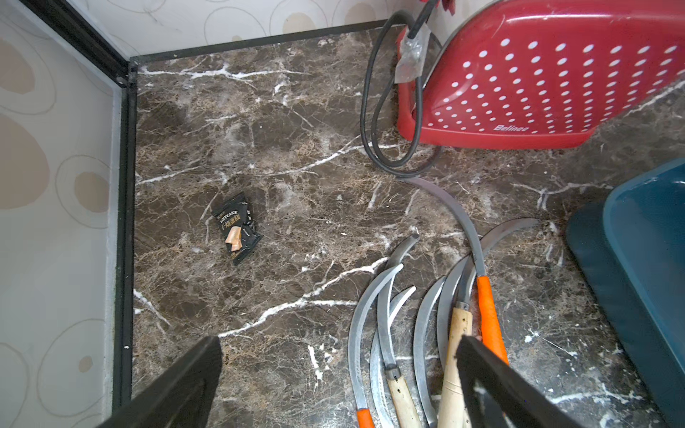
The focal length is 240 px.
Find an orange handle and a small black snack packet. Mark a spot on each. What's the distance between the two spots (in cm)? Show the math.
Orange handle: at (491, 330), depth: about 29.7 cm
Small black snack packet: at (241, 238), depth: about 31.3 cm
Gap across the image: about 33.3 cm
Depth gap = 31.3 - 29.7 = 1.6 cm
Distance = sqrt(gap across the image^2 + depth gap^2) = sqrt(33.3^2 + 1.6^2) = 33.3 cm
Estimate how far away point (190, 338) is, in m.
0.31
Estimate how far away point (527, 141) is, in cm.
33.8
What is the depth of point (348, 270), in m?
0.33
